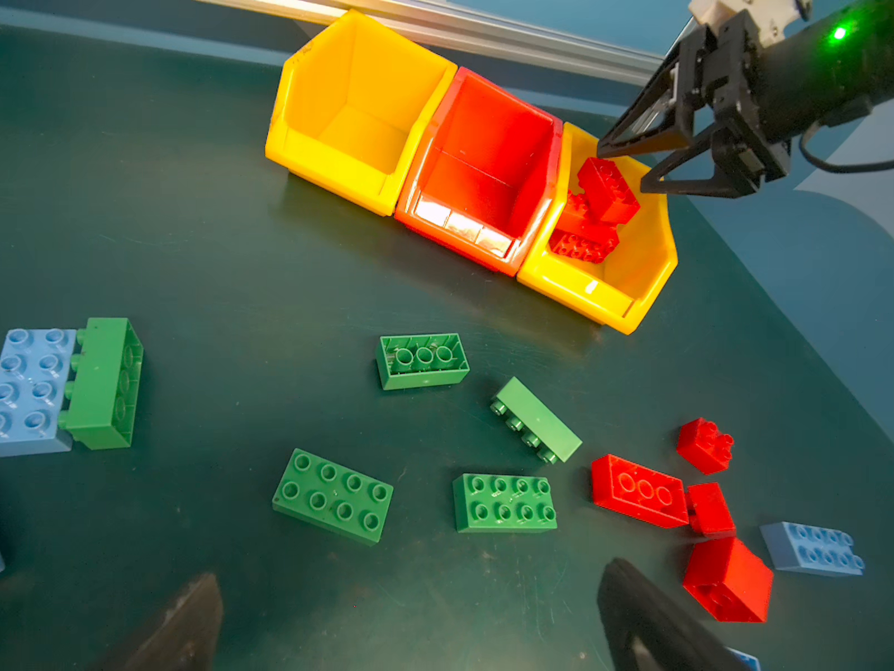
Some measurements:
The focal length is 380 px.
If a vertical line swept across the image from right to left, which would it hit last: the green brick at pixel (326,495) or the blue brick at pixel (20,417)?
The blue brick.

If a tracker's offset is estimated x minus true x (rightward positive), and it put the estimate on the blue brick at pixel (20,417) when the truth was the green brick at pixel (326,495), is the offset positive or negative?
Negative.

